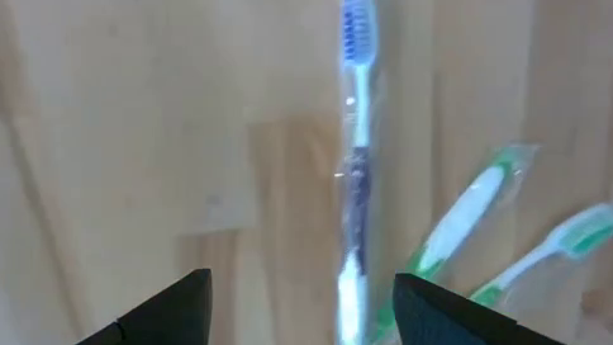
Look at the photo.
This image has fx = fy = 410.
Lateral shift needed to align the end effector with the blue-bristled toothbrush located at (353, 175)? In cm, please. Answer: right by 3.1
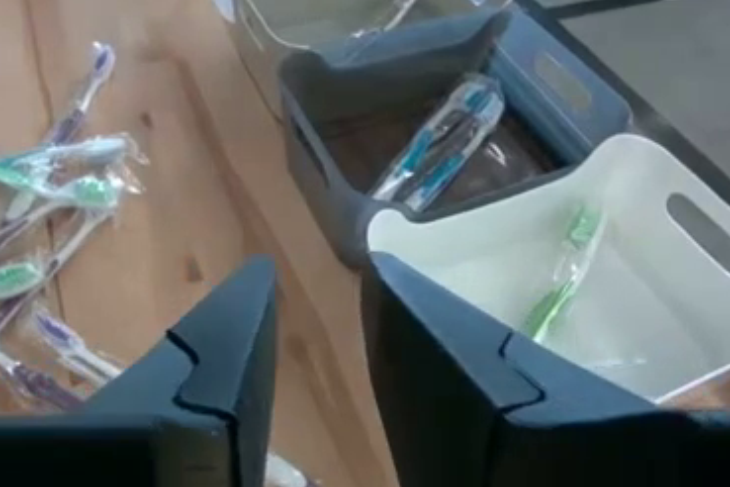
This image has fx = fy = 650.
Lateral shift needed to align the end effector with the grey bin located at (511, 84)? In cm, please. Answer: right by 16.9
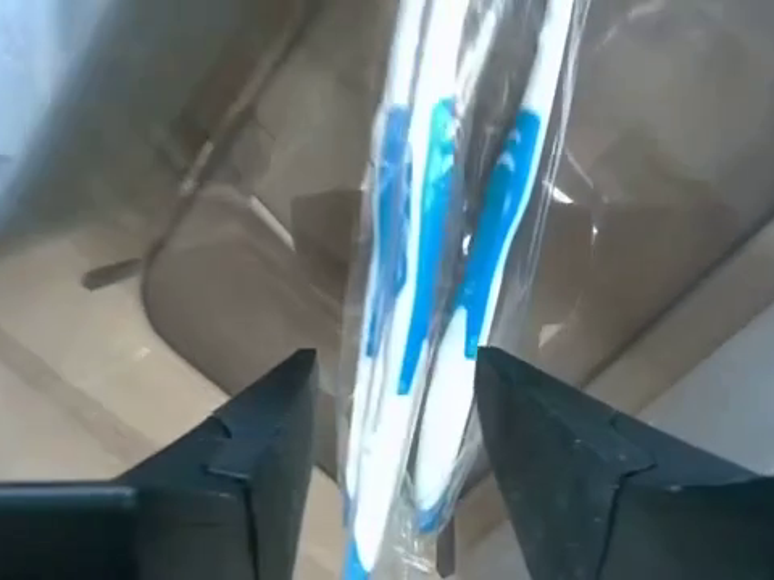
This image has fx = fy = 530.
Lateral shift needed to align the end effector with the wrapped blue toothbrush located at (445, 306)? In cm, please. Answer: right by 1.0
